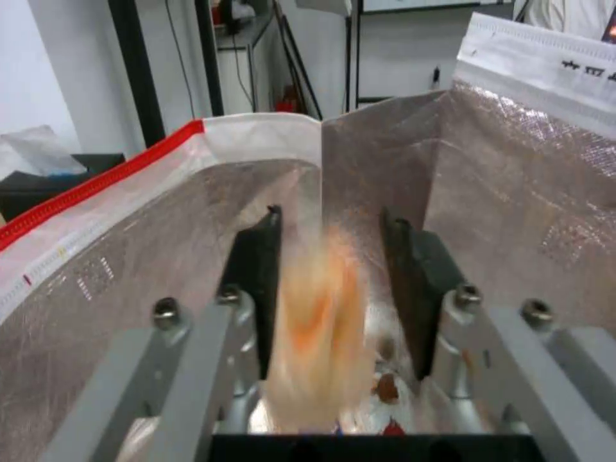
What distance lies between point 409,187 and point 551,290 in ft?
0.377

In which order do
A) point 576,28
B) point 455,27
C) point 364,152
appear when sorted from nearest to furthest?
point 364,152, point 576,28, point 455,27

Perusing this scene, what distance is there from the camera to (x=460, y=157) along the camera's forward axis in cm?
24.3

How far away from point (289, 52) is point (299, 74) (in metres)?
0.251

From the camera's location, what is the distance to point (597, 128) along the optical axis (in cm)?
16.3

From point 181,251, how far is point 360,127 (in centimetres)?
16.2

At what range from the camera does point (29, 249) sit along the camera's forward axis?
176 millimetres

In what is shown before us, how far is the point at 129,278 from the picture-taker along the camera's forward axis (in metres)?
0.228

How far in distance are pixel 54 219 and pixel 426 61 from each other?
296.1cm

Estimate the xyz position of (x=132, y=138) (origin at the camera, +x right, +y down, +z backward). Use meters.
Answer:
(-0.493, -0.191, -0.867)

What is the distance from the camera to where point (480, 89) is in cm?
21.4

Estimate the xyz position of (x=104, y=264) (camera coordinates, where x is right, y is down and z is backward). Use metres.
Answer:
(-0.140, 0.017, -0.211)

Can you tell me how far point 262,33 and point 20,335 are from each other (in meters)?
2.060

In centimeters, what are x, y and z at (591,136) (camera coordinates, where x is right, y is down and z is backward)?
(15.3, -3.8, -16.7)

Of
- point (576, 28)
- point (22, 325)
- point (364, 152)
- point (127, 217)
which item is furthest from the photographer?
point (576, 28)

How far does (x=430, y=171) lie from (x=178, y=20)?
1.128 metres

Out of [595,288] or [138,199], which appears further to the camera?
[138,199]

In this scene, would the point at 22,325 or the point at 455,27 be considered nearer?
the point at 22,325

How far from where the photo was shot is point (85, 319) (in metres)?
0.209

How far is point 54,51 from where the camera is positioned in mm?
619

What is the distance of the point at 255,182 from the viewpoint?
0.266m

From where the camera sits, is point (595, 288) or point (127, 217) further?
point (127, 217)

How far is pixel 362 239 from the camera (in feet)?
0.960
